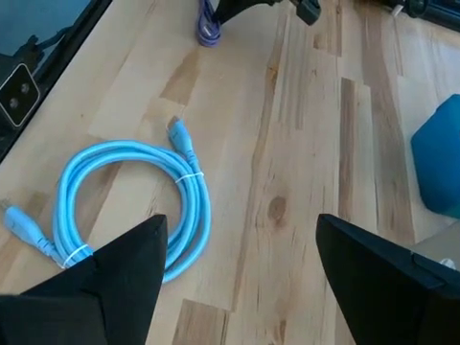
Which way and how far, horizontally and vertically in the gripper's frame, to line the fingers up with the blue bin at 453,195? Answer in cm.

22.6 centimeters right / 7.5 centimeters down.

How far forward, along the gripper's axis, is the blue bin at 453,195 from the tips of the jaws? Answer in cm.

18.6 centimeters.

